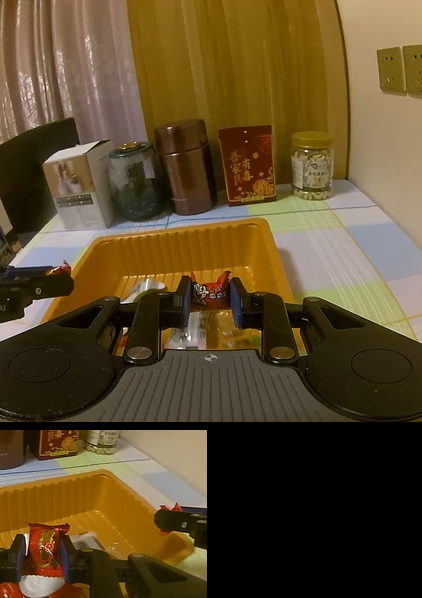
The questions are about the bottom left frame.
(1) Of the point at [81, 564] and the orange plastic tray seen at [123, 486], which one is farther from the camera?
Solution: The orange plastic tray seen at [123, 486].
(2) please estimate depth for the point at [192, 437]
Answer in cm.
Solution: 54.1 centimeters.
(3) Please report the distance between the lens and the point at [73, 528]. Answer in cm.
Solution: 36.2 centimeters.
(4) How much is the distance from the red snack packet seen at [45, 546] to the white packet seen at [39, 585]? Answer in cm.
Solution: 10.3 centimeters.
(5) From the camera, how far is the white packet seen at [39, 585]? Answer in cm.
Solution: 22.7 centimeters.
(6) Camera distance of the red snack packet seen at [45, 546]? Answer in cm.
Solution: 14.4 centimeters.
(7) From this vantage point, how far off is the point at [114, 504]? Answer in cm.
Solution: 38.5 centimeters.
(8) How far off is the orange plastic tray seen at [123, 486] from the point at [114, 504]? Answer in cm.
Solution: 3.5 centimeters.
